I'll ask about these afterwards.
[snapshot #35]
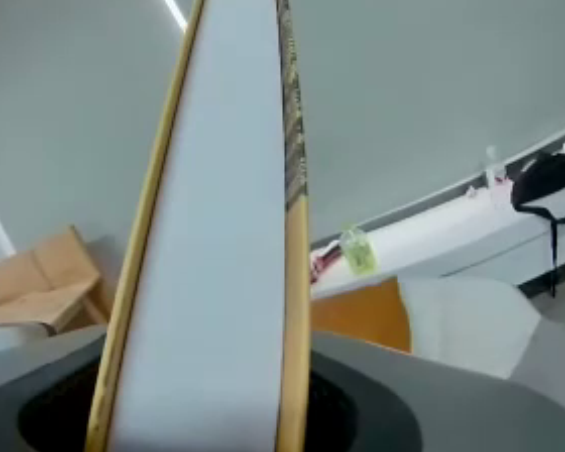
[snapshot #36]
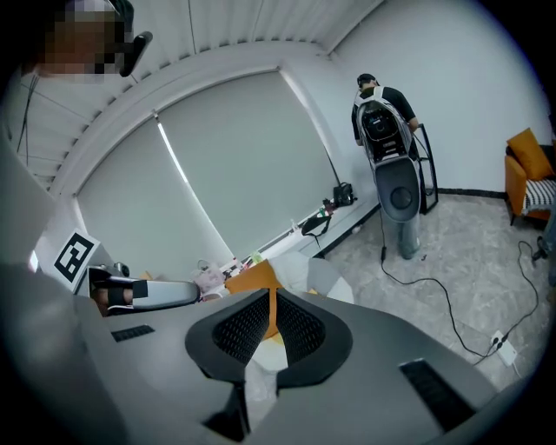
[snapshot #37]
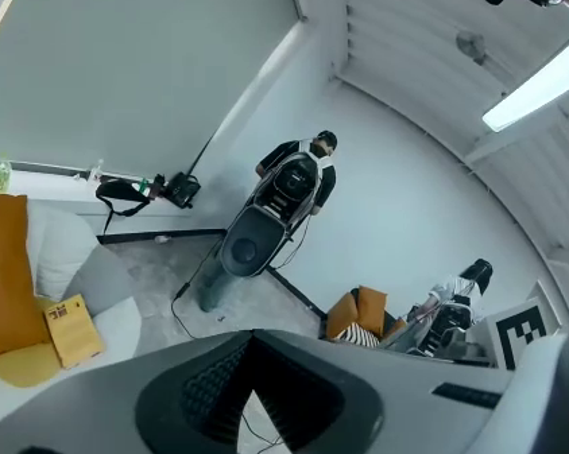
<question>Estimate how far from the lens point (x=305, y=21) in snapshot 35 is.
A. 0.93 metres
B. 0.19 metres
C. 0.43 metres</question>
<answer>A</answer>
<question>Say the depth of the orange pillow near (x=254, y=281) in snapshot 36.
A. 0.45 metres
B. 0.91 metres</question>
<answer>B</answer>
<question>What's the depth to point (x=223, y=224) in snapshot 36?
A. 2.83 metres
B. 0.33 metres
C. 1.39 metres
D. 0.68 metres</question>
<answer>C</answer>
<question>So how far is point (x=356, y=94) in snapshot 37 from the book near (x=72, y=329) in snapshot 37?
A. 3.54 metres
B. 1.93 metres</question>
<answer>A</answer>
